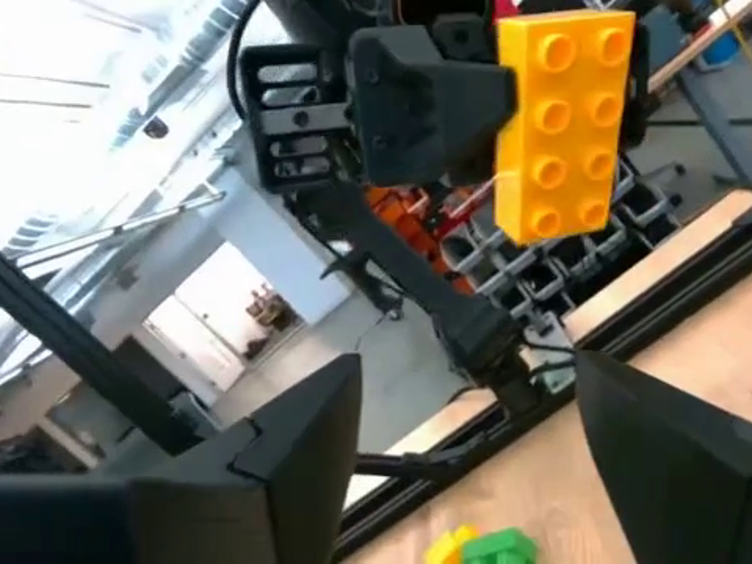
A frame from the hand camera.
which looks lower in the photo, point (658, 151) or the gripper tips the gripper tips
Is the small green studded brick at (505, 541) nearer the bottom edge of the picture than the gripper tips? yes
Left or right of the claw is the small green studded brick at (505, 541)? right
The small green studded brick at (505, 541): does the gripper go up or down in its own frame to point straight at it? down
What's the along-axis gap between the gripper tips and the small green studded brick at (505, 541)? ~24.6cm
